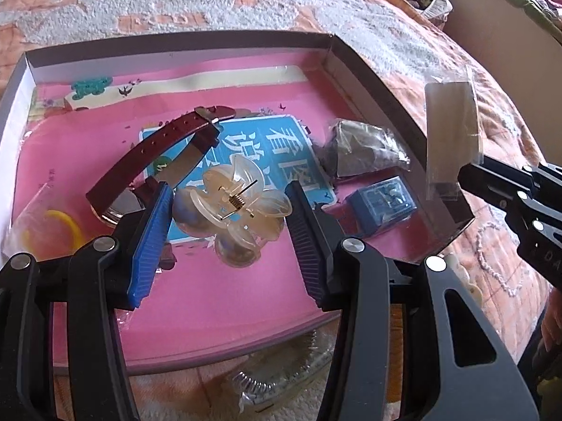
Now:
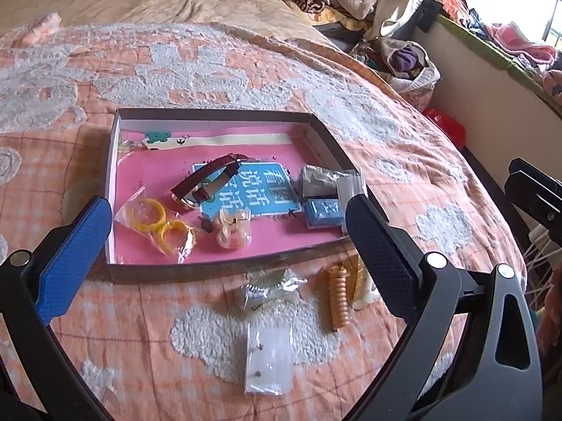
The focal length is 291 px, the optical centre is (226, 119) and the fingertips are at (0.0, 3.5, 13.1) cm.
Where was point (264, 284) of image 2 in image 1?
[274, 367]
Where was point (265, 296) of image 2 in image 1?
[277, 395]
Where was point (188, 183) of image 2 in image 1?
[122, 174]
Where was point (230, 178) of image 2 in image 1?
[205, 152]
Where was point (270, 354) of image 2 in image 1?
out of view
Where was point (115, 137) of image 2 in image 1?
[16, 97]
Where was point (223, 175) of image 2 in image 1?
[190, 150]
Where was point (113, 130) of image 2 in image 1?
[10, 86]
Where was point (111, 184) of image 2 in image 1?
out of view
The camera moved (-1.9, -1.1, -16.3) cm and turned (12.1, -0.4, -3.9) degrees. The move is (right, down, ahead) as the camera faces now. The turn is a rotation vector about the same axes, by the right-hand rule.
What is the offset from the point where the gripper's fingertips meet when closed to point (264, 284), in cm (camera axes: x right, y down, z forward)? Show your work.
In image 1: (274, 367)
Lens distortion: too large to triangulate
Depth ~ 23.5 cm
Right of the camera ~ 3.5 cm
Down from the camera ~ 15.2 cm
From the fingertips = (right, down, depth) - fingertips = (3.5, 15.2, 23.5) - (0.0, 3.5, 13.1) = (3.5, 11.7, 10.4) cm
Between the fingers? no
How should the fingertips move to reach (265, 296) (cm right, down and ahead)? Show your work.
In image 1: (277, 395)
Lens distortion: too large to triangulate
Depth ~ 22.1 cm
Right of the camera ~ 3.5 cm
Down from the camera ~ 15.7 cm
From the fingertips = (right, down, depth) - fingertips = (3.5, 15.7, 22.1) - (0.0, 3.5, 13.1) = (3.5, 12.2, 9.0) cm
Between the fingers? no
